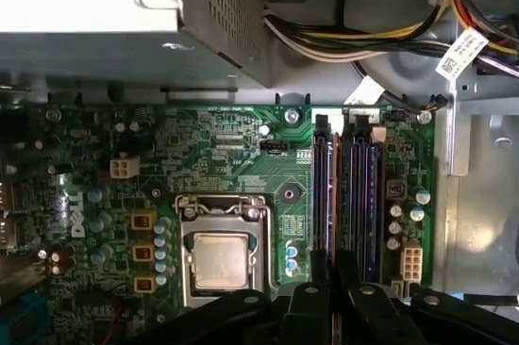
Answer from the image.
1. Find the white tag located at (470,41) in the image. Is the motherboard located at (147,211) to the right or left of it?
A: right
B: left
B: left
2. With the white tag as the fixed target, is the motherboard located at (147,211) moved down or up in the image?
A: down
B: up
B: up
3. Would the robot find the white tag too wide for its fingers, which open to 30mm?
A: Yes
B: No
B: No
